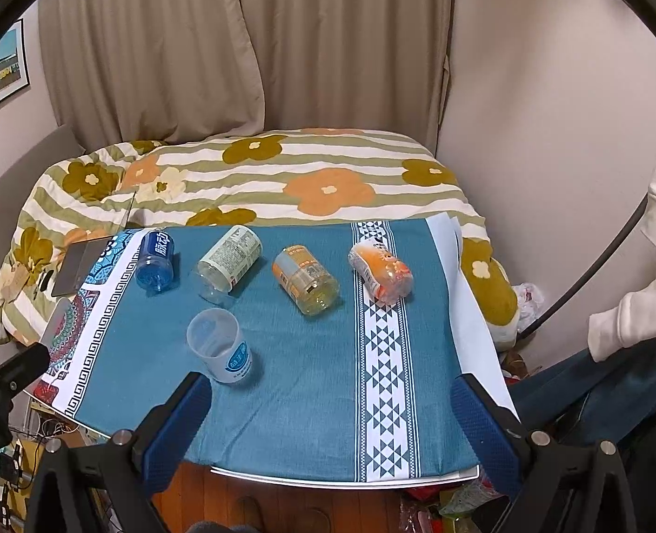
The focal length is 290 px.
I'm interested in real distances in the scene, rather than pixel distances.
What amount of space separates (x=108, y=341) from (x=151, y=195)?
32.56 inches

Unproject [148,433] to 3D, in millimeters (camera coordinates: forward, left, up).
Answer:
(65, 57, -50)

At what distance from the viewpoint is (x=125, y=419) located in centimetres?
26.0

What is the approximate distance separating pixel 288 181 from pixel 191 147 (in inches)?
24.59

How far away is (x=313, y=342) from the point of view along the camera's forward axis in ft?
1.155

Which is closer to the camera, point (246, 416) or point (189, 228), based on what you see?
point (246, 416)

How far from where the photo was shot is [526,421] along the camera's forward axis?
0.292m

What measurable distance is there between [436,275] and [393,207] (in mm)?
459

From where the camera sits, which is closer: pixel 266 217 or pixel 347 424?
pixel 347 424

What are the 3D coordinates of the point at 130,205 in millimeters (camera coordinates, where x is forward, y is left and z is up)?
(843, 710, 241)

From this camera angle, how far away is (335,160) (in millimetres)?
1054

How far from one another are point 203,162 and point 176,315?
940 mm

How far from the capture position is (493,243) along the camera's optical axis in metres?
0.972

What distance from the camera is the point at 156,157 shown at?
1146 mm

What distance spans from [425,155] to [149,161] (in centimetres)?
130.0

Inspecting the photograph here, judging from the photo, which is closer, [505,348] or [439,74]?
[505,348]

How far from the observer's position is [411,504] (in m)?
0.667

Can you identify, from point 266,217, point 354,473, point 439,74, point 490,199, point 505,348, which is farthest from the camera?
point 439,74

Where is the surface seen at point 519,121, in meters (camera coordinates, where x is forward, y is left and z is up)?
(0.717, -0.642, 0.513)

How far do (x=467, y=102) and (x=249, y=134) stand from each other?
1.021 meters

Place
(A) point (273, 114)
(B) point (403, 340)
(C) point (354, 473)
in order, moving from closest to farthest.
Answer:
1. (C) point (354, 473)
2. (B) point (403, 340)
3. (A) point (273, 114)

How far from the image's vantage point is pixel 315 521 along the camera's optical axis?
2.062 feet

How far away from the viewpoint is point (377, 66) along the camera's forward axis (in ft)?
3.865
